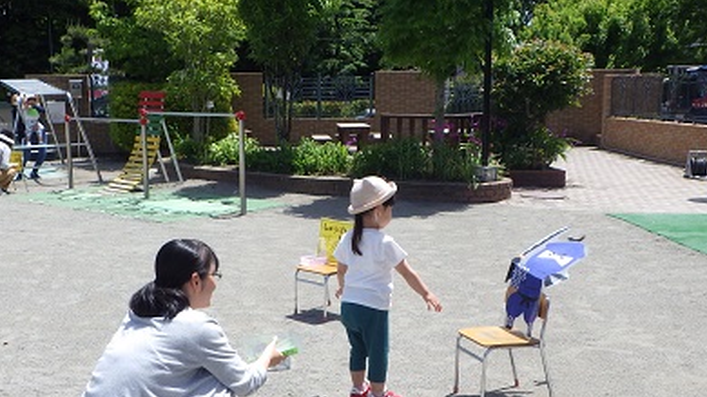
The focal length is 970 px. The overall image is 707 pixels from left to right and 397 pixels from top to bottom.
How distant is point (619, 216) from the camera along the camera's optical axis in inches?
555

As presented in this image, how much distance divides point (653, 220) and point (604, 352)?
6.77 m

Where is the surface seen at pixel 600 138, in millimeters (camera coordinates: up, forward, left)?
(1605, 26653, -6673)

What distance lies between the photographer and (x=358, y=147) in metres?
20.9

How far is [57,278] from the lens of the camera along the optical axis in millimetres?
9935

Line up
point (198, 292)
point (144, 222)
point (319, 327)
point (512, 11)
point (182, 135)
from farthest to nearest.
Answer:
1. point (182, 135)
2. point (512, 11)
3. point (144, 222)
4. point (319, 327)
5. point (198, 292)

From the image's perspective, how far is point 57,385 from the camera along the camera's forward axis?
21.1 feet

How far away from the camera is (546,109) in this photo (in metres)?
18.5

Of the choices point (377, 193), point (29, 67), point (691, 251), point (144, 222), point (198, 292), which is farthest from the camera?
point (29, 67)

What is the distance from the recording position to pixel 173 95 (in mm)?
21001

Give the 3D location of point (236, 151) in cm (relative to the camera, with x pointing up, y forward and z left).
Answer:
(94, 1925, 234)

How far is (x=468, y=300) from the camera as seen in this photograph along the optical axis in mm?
9100

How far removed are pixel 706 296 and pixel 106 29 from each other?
1815cm

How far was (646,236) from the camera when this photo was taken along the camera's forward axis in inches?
493

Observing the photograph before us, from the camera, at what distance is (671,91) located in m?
23.0

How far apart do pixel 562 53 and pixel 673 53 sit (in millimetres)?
12675

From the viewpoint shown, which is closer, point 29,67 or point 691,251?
point 691,251

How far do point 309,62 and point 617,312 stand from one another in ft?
70.1

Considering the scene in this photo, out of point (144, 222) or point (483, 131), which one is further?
point (483, 131)

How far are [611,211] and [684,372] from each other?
8.11 meters

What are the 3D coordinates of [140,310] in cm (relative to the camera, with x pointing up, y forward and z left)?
(-53, 449, 100)

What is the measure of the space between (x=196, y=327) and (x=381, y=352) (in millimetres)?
1709
